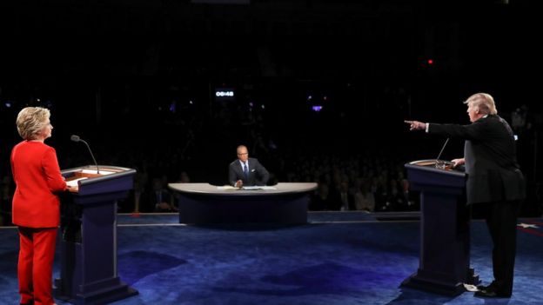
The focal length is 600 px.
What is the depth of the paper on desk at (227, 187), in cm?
682.4
